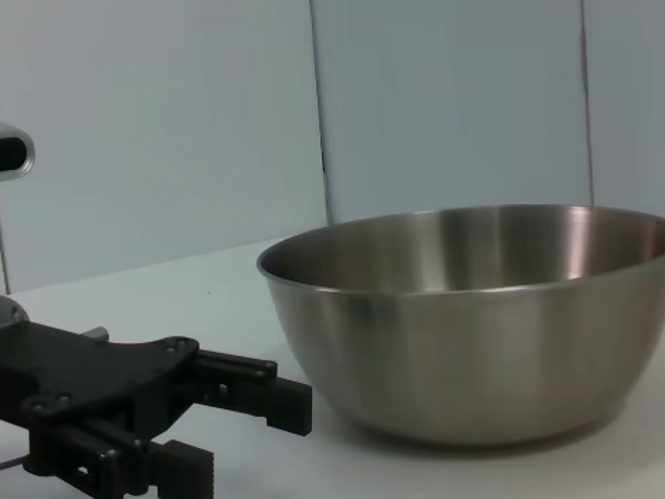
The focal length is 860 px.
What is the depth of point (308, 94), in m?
1.052
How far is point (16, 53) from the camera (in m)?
0.866
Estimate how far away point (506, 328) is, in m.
0.361
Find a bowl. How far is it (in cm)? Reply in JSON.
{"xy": [488, 325], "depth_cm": 36.1}
